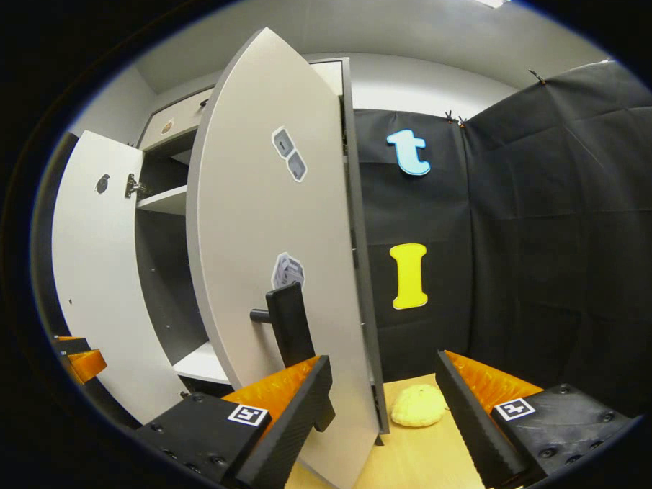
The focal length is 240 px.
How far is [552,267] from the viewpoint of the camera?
49.6cm

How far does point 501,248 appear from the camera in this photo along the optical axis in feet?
2.489

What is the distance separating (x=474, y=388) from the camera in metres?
0.071

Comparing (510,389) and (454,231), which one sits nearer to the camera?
(510,389)

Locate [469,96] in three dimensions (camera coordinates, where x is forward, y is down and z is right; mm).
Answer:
(986, -1139, 844)

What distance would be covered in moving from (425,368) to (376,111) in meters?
1.518

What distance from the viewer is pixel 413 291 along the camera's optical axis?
947 millimetres

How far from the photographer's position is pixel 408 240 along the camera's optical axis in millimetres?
954

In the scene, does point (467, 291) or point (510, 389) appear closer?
point (510, 389)

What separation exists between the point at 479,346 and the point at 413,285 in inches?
20.42

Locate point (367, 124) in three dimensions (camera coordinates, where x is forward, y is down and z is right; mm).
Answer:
(973, -668, 170)

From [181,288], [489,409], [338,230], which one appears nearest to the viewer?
[489,409]

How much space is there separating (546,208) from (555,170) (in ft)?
0.549

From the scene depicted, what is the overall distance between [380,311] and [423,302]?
212 millimetres

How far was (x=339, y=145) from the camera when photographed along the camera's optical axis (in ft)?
1.121

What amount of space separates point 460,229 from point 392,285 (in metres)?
0.446

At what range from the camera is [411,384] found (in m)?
0.716

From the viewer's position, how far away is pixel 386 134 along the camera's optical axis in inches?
38.18

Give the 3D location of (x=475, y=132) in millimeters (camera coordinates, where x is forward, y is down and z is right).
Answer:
(860, -669, 711)

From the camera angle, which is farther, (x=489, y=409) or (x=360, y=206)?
(x=360, y=206)

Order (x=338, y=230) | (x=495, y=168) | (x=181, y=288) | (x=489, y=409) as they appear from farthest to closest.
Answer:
1. (x=495, y=168)
2. (x=181, y=288)
3. (x=338, y=230)
4. (x=489, y=409)

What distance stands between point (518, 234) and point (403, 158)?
0.634 m

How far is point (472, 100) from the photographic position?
982mm
